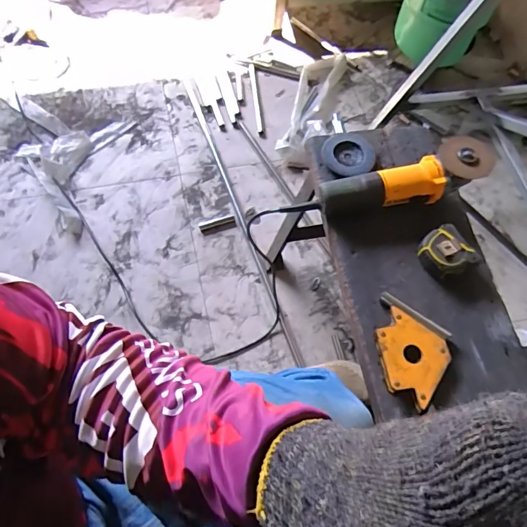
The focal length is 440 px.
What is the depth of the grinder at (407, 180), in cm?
73.9
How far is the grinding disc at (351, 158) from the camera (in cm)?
80.4
